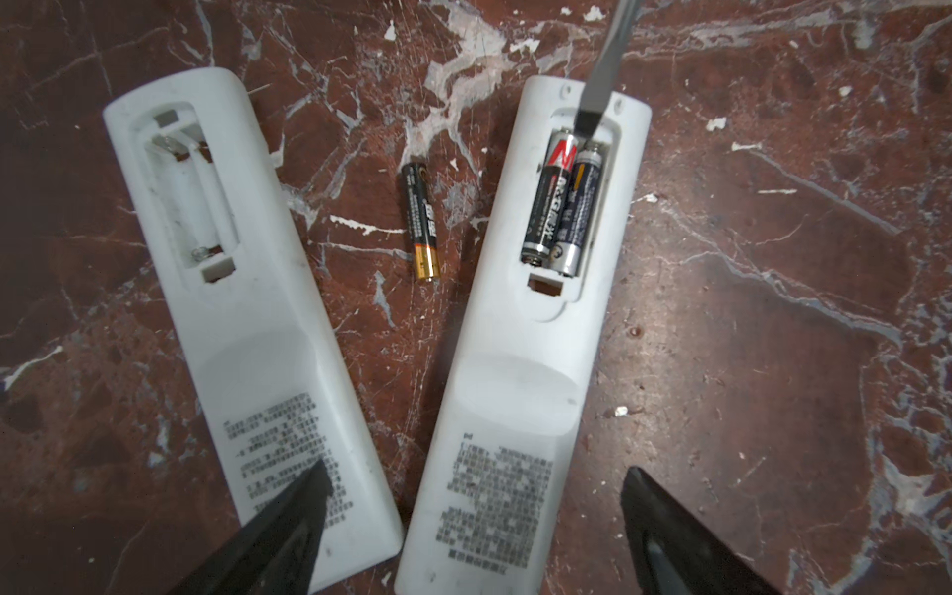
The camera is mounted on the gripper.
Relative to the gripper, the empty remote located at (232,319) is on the left.
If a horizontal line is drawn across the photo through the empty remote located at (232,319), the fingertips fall below it.
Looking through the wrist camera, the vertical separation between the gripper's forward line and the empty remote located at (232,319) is 2.9 cm up.
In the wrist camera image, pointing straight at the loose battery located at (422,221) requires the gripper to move up.
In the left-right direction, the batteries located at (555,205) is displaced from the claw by 3.0 cm to the right.
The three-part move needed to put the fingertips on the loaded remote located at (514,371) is 1.5 cm to the right, 1.5 cm up and 3.0 cm forward.
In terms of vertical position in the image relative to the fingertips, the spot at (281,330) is further up.
